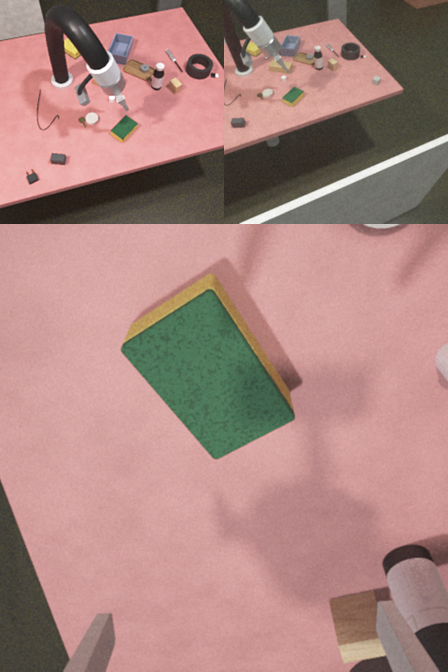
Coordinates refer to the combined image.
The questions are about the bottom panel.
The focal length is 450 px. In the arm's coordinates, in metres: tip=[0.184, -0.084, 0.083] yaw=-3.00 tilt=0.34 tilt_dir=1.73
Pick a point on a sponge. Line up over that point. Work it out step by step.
Sponge: pixel (209, 369)
Where the gripper would land: (237, 381)
Error right in the picture ~ -0.015 m
Error up in the picture ~ 0.008 m
Picture right, in the arm's axes = (cos(yaw), sin(yaw)) = (cos(-3.00), sin(-3.00)) = (-0.990, -0.141)
Picture up, in the arm's axes = (-sin(yaw), cos(yaw)) = (0.141, -0.990)
Move = error right * picture right + error up * picture up = -0.015 * (-0.990, -0.141) + 0.008 * (0.141, -0.990) = (0.016, -0.006) m
Goal = tip + move = (0.184, -0.084) + (0.016, -0.006) = (0.200, -0.090) m
Length of the move = sqrt(0.016**2 + (-0.006)**2) = 0.017 m
Lined up before the move (within 0.02 m)? 0.017 < 0.02, so yes
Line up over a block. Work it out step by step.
Block: pixel (356, 626)
Where the gripper would land: (237, 381)
Error right in the picture ~ 0.098 m
Error up in the picture ~ -0.252 m
Picture right, in the arm's axes = (cos(yaw), sin(yaw)) = (cos(-3.00), sin(-3.00)) = (-0.990, -0.141)
Picture up, in the arm's axes = (-sin(yaw), cos(yaw)) = (0.141, -0.990)
Move = error right * picture right + error up * picture up = 0.098 * (-0.990, -0.141) + (-0.252) * (0.141, -0.990) = (-0.133, 0.236) m
Goal = tip + move = (0.184, -0.084) + (-0.133, 0.236) = (0.051, 0.152) m
Length of the move = sqrt((-0.133)**2 + 0.236**2) = 0.271 m
Lined up before the move (within 0.02 m)? 0.271 >= 0.02, so no
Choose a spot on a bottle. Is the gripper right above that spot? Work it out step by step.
Bottle: pixel (428, 608)
Where the gripper would land: (237, 381)
Error right in the picture ~ 0.138 m
Error up in the picture ~ -0.183 m
Picture right, in the arm's axes = (cos(yaw), sin(yaw)) = (cos(-3.00), sin(-3.00)) = (-0.990, -0.141)
Picture up, in the arm's axes = (-sin(yaw), cos(yaw)) = (0.141, -0.990)
Move = error right * picture right + error up * picture up = 0.138 * (-0.990, -0.141) + (-0.183) * (0.141, -0.990) = (-0.162, 0.162) m
Goal = tip + move = (0.184, -0.084) + (-0.162, 0.162) = (0.022, 0.078) m
Length of the move = sqrt((-0.162)**2 + 0.162**2) = 0.229 m
Lined up (within 0.02 m)? 0.229 >= 0.02, so no
